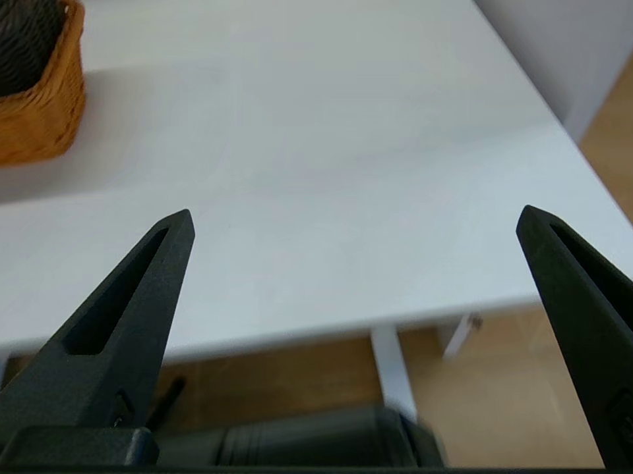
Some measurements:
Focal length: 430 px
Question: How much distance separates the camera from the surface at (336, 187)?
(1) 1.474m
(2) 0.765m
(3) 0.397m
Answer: (3)

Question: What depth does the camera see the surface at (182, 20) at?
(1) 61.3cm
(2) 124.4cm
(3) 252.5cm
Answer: (1)

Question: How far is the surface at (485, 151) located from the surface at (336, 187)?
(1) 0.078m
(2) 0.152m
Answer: (2)

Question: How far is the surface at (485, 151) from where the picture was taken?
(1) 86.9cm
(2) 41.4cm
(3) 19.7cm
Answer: (2)

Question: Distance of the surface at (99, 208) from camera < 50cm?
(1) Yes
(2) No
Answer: (1)

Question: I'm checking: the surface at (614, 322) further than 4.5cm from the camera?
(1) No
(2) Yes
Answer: (2)

